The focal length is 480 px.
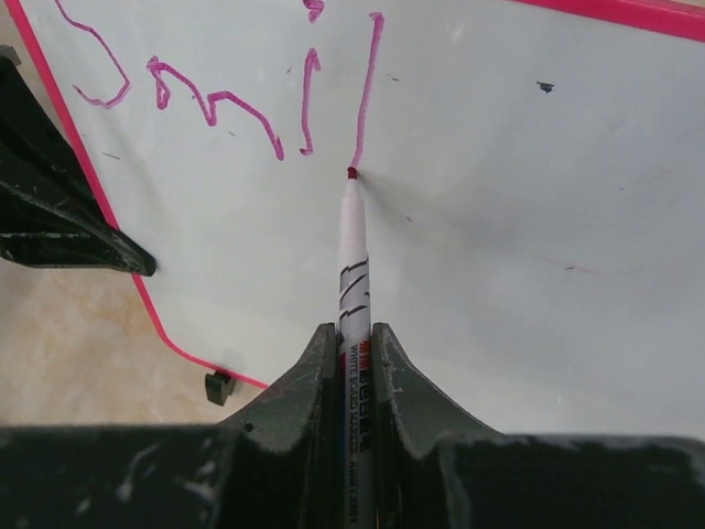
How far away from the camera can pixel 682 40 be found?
11.1cm

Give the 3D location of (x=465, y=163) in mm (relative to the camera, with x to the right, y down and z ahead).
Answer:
(38, -34, 157)

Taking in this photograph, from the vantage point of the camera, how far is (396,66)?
143 millimetres

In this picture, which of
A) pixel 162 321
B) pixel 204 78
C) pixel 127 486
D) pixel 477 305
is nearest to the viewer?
pixel 127 486

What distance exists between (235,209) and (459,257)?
10.1cm

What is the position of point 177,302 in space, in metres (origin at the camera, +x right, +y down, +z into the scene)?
(-0.106, 0.023, 0.294)

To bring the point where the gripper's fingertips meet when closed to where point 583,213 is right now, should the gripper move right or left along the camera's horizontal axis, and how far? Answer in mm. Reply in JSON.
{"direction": "right", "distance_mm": 74}

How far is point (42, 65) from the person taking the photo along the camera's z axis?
0.194 meters

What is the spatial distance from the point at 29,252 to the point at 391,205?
218mm

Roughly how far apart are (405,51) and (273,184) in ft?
0.261

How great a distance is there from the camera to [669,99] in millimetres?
121

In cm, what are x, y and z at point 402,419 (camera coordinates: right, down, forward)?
(0.8, 2.4, 7.4)

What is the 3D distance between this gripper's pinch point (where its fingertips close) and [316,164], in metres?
0.068

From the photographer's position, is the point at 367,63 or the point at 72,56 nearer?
the point at 367,63

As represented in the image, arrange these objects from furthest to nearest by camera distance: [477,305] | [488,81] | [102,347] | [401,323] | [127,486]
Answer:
[102,347]
[401,323]
[477,305]
[488,81]
[127,486]

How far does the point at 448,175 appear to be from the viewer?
6.41 inches

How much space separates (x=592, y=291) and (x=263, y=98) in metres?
0.139

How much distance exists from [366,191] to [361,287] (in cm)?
5.8

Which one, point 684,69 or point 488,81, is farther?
point 488,81

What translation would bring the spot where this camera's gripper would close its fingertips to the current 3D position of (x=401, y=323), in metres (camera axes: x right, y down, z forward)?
(0.021, 0.006, 0.077)

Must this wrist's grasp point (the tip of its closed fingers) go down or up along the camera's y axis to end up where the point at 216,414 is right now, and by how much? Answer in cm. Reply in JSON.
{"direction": "down", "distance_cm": 9.3}

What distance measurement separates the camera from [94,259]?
26.9 cm

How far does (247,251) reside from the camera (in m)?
0.232

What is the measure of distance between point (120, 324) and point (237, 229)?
8.59 inches

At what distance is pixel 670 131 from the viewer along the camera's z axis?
0.126 m

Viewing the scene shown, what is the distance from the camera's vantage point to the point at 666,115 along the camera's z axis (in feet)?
0.405

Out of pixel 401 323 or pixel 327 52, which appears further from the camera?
pixel 401 323
